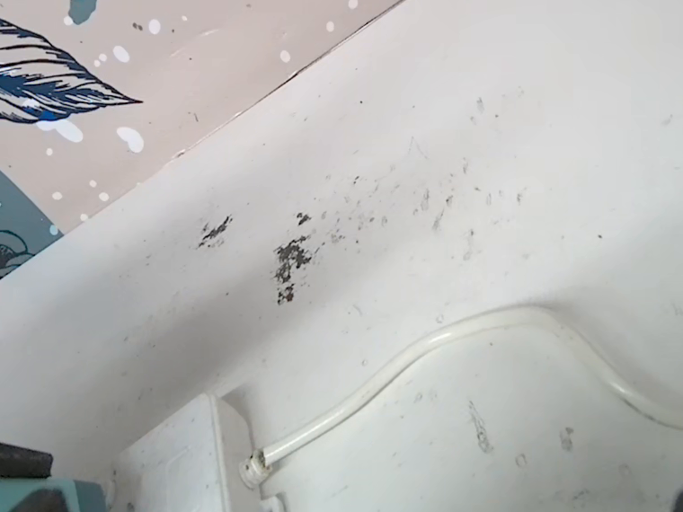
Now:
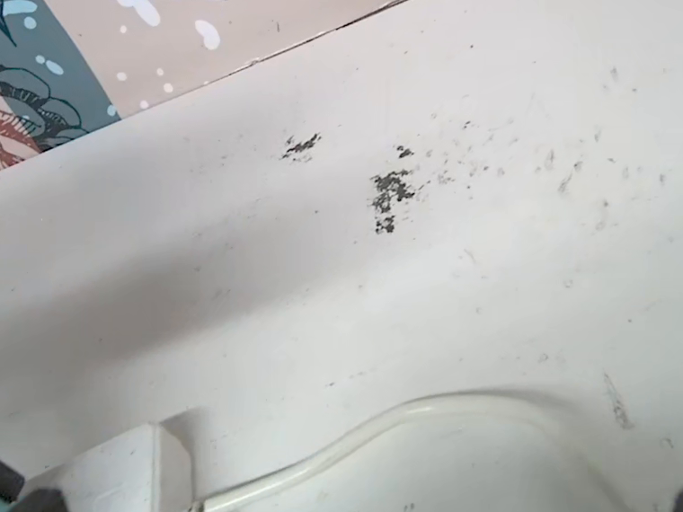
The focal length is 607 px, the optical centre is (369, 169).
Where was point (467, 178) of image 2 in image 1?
[356, 232]
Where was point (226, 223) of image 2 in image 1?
[149, 322]
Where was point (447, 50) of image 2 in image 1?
[340, 110]
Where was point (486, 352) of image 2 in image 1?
[370, 402]
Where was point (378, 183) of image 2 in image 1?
[281, 254]
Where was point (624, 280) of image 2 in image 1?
[487, 305]
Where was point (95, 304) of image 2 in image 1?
[35, 428]
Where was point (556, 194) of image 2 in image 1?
[431, 232]
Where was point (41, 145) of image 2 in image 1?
out of view
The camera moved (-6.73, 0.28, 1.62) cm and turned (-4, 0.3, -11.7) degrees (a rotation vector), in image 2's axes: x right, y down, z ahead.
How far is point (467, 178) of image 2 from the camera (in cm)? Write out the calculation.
Match in image 1: (356, 232)
Lens distortion: small
Without the rotation = (356, 232) rotated by (4, -0.3, 11.7) degrees = (345, 185)
Disparity in x = 345 - 467 = -122 px
Pixels from centre = 345 - 369 = -24 px
Depth = (focal length × move right - pixels from centre × move ahead) / disparity = (607 × (-6.73) - (-24) × 1.62) / (-122) = (-4085.11 - (-38.88)) / (-122) = -4046.23 / (-122) = 33.2 cm
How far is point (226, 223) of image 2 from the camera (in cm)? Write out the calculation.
Match in image 1: (149, 322)
Lens distortion: small, but non-square pixels can throw off triangulation
Depth ≈ 38.0 cm
